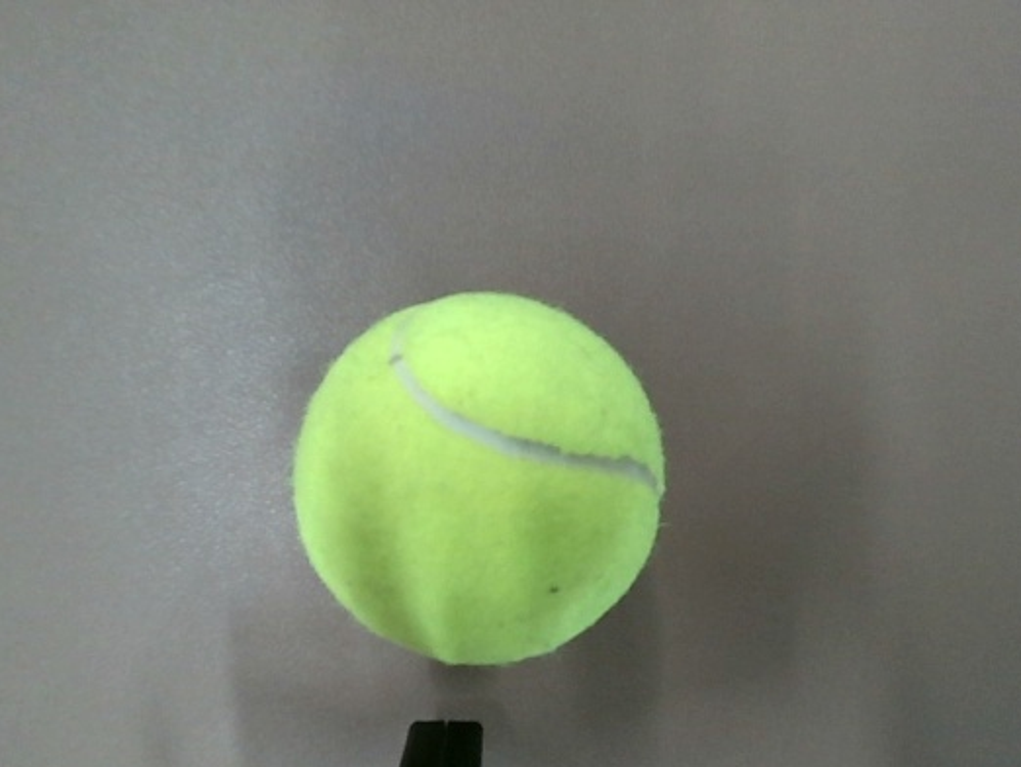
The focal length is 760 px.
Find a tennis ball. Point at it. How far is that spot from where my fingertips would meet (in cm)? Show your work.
Where the fingertips would meet: at (443, 764), depth ≈ 16.4 cm
Tennis ball: at (478, 458), depth ≈ 12.0 cm
Forward = object depth - fingertip depth = 12.0 - 16.4 = -4.4 cm
Right of the fingertips ≈ 0.8 cm
Down from the fingertips ≈ -6.5 cm
Total distance = √(forward² + right² + down²) = √((-4.4)² + 0.8² + (-6.5)²) = 7.9 cm
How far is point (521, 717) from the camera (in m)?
0.17
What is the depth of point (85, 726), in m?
0.16
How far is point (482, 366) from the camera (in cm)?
12.1
